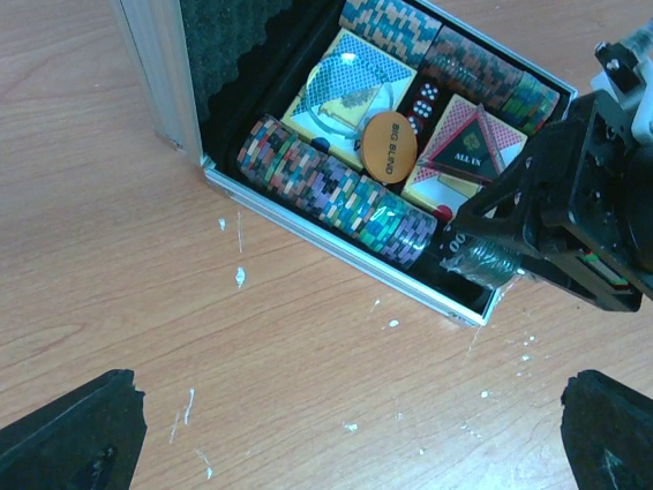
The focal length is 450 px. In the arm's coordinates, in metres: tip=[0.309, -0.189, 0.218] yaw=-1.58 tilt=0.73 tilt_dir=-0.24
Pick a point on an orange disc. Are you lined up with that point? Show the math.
Orange disc: pixel (388, 141)
Where the gripper would land if lowered vertically: (291, 376)
Offset right in the image ≈ 0.058 m
Offset up in the image ≈ 0.153 m
Image right, in the arm's axes = (cos(yaw), sin(yaw)) = (cos(-1.58), sin(-1.58)) = (-0.009, -1.000)
Image up, in the arm's axes = (-sin(yaw), cos(yaw)) = (1.000, -0.009)
Move = offset right × image right + offset up × image up = 0.058 × (-0.009, -1.000) + 0.153 × (1.000, -0.009) = (0.152, -0.059) m
New position = tip + move = (0.309, -0.189) + (0.152, -0.059) = (0.461, -0.248) m
Length of the move = √(0.152² + (-0.059)²) = 0.163 m
Lined up (within 0.02 m)? 0.163 ≥ 0.02, so no
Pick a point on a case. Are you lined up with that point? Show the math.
Case: pixel (239, 29)
Where the gripper would land if lowered vertically: (291, 376)
Offset right in the image ≈ -0.041 m
Offset up in the image ≈ 0.190 m
Image right, in the arm's axes = (cos(yaw), sin(yaw)) = (cos(-1.58), sin(-1.58)) = (-0.009, -1.000)
Image up, in the arm's axes = (-sin(yaw), cos(yaw)) = (1.000, -0.009)
Move = offset right × image right + offset up × image up = -0.041 × (-0.009, -1.000) + 0.190 × (1.000, -0.009) = (0.190, 0.039) m
New position = tip + move = (0.309, -0.189) + (0.190, 0.039) = (0.499, -0.150) m
Length of the move = √(0.190² + 0.039²) = 0.194 m
Lined up (within 0.02 m)? 0.194 ≥ 0.02, so no
